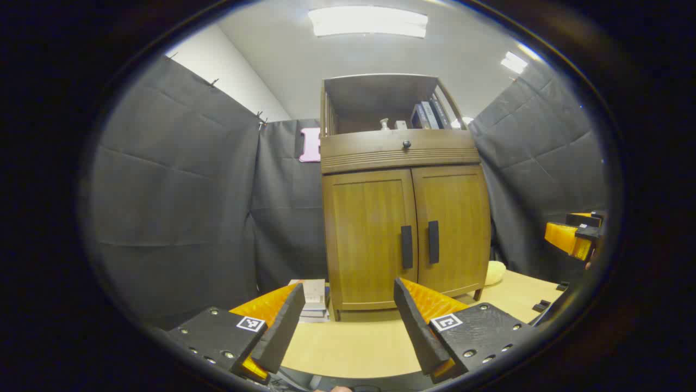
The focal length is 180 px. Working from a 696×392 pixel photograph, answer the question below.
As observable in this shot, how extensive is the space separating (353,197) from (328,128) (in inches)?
17.10

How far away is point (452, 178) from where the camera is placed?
1.522 feet

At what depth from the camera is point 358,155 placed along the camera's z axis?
1.862 ft

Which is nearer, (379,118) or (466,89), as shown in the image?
(379,118)

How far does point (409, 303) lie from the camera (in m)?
0.10

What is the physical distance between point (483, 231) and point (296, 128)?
4.993 ft

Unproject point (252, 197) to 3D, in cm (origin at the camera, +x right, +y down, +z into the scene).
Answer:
(-66.3, -0.3, 109.0)

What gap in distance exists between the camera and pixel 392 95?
86.8 cm

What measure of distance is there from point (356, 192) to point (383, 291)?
372 millimetres

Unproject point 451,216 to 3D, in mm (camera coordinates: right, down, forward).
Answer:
(309, 63, 449)

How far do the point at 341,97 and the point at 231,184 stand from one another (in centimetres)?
91.0

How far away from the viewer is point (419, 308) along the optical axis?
0.09 meters

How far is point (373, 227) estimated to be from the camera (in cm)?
51.7

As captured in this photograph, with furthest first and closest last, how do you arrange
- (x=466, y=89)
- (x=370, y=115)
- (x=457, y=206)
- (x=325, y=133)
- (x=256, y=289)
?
(x=466, y=89) → (x=370, y=115) → (x=256, y=289) → (x=325, y=133) → (x=457, y=206)

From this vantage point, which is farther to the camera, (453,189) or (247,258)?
(247,258)

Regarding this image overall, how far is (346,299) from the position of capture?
50.0cm

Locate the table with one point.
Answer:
(348, 348)

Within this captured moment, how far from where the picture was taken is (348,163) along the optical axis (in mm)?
574
